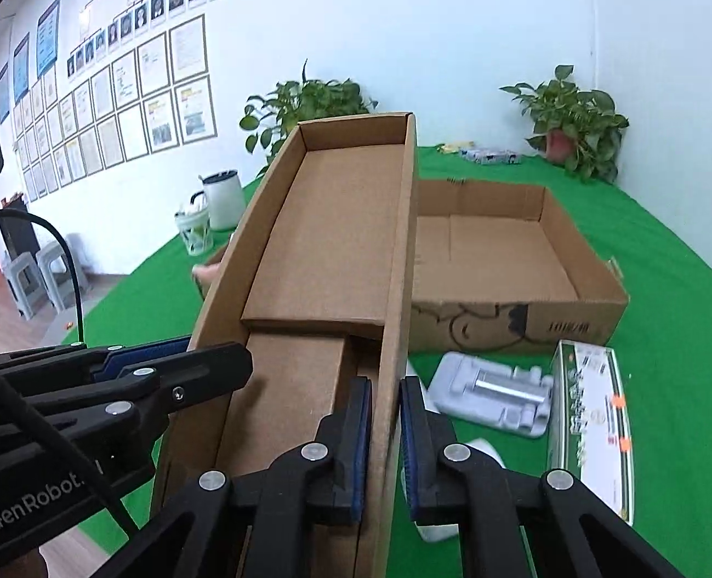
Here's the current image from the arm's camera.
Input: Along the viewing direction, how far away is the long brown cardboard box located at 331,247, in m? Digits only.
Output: 0.159
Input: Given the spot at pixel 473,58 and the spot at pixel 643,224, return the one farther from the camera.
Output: spot at pixel 473,58
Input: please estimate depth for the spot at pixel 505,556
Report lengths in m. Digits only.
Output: 0.039
